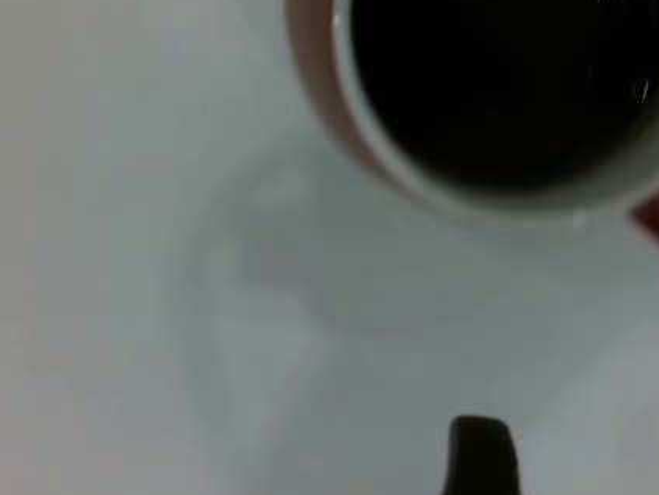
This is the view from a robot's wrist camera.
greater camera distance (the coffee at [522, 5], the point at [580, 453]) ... The point at [580, 453].
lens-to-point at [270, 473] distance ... 315 millimetres.
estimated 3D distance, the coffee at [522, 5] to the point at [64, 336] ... 169 millimetres.
